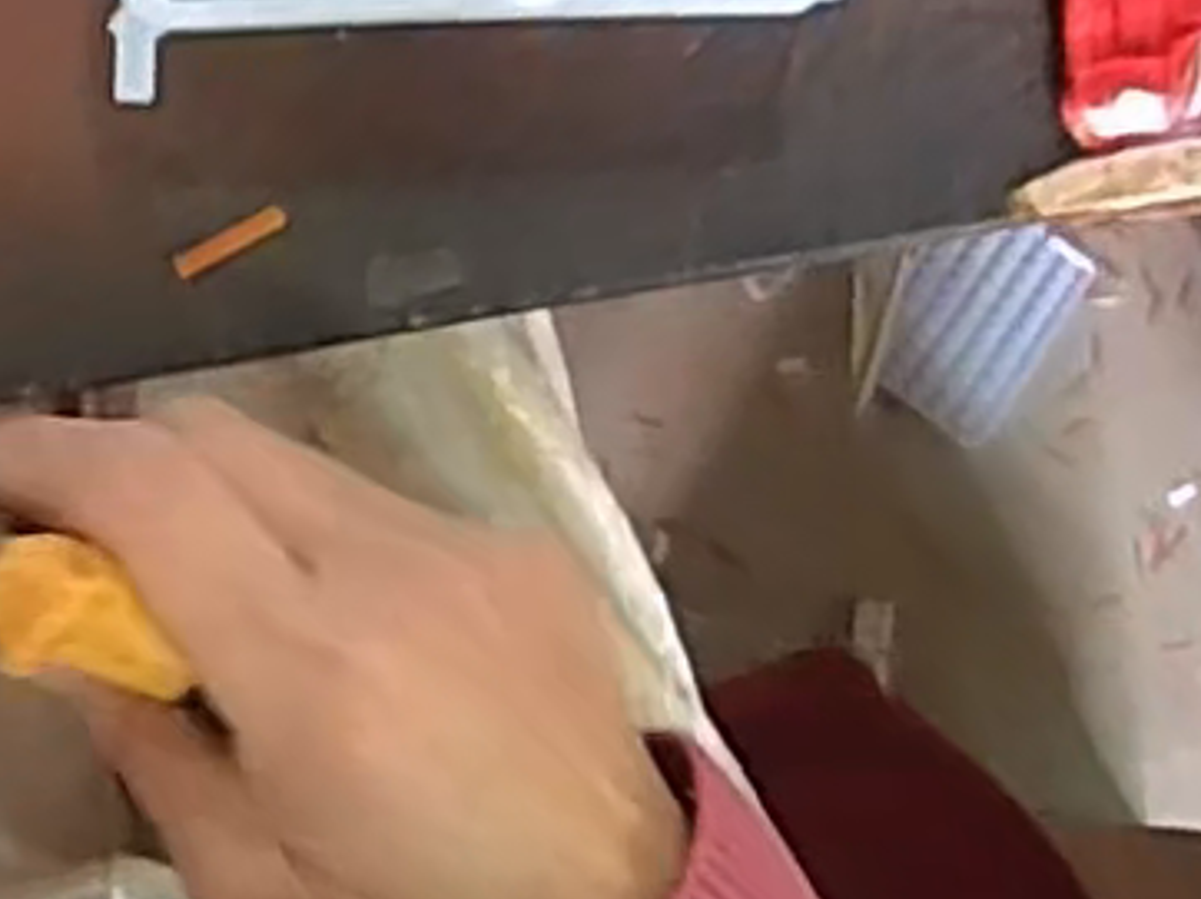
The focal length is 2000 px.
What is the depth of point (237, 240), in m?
0.368
